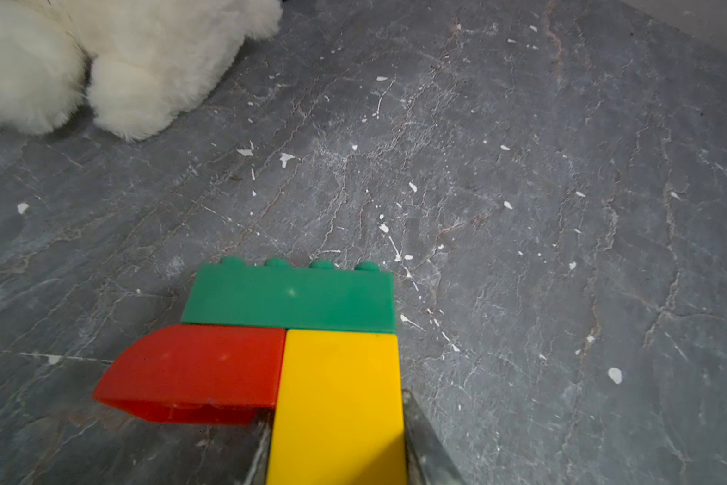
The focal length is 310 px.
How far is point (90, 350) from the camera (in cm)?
12.7
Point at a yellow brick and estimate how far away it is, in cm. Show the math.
Position in the image: (336, 471)
Edges: (274, 421), (403, 428)
Span in pixels = sqrt((403 - 274)^2 + (428 - 421)^2) = 129 px
True span: about 3.3 cm
Depth = focal length * true span / span in pixels = 310 * 3.3 / 129 = 7.9 cm
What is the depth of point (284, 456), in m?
0.074
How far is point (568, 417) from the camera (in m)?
0.139
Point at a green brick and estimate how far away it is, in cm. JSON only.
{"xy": [271, 295], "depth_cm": 10.2}
